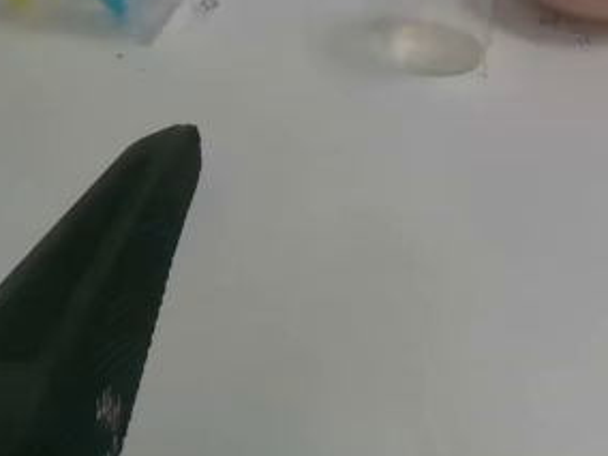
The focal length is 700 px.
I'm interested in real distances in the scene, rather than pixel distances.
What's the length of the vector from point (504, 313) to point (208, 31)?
Approximately 293 mm
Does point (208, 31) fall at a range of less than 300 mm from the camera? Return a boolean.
False
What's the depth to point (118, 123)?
Approximately 417 mm
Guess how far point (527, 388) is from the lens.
Approximately 286 mm
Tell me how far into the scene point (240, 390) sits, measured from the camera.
Approximately 292 mm
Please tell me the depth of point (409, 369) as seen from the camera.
Approximately 295 mm
